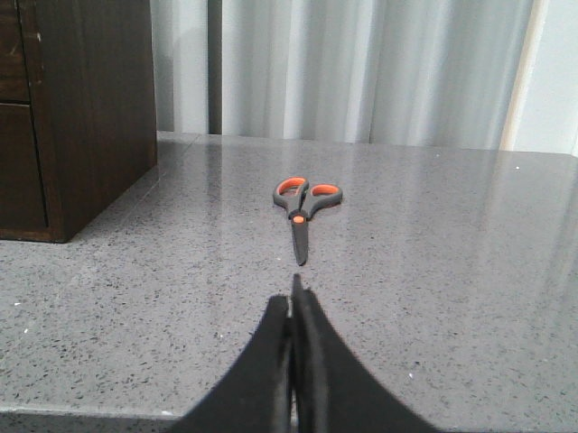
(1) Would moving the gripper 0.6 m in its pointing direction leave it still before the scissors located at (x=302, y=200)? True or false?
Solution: False
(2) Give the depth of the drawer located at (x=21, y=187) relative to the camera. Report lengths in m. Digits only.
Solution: 0.349
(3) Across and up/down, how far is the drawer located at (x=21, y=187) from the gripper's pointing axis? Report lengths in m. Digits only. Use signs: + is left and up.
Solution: [+0.211, -0.038]
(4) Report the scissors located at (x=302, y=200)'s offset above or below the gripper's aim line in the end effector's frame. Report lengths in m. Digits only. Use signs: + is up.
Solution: -0.097
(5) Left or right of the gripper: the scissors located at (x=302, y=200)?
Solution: right
